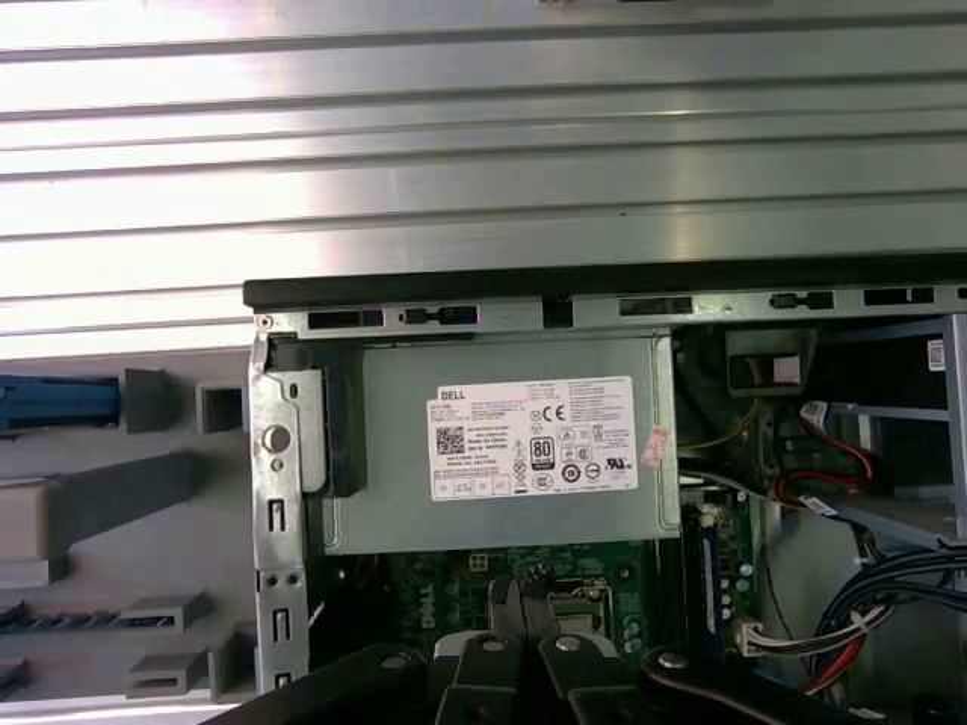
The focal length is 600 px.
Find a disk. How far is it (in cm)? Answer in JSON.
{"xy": [53, 405], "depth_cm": 28.2}
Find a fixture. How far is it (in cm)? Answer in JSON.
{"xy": [91, 515], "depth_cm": 26.3}
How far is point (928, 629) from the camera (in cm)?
37.9
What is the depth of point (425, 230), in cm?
38.3
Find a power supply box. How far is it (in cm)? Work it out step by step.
Location: (529, 438)
Endpoints: (365, 450), (669, 435)
Size in the image = √((669 - 365)² + (450 - 435)²) = 304 px
Physical size ≈ 11.3 cm
Depth = focal length × physical size / size in the image = 600 × 11.3 / 304 = 22.3 cm
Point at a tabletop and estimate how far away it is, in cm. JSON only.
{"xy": [484, 151], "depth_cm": 38.5}
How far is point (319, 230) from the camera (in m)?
0.381
